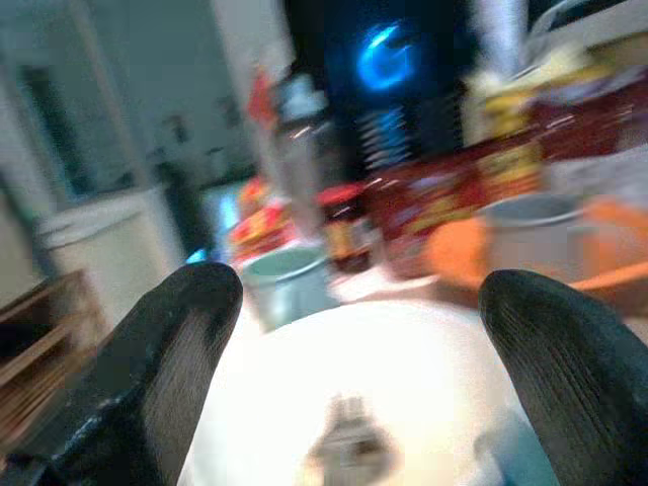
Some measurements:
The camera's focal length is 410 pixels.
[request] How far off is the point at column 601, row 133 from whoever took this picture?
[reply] 40.1 cm
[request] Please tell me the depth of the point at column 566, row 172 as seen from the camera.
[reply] 41.7 cm
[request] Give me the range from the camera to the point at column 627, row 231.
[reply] 32.8 cm
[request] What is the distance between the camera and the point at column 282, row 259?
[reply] 41.9 cm
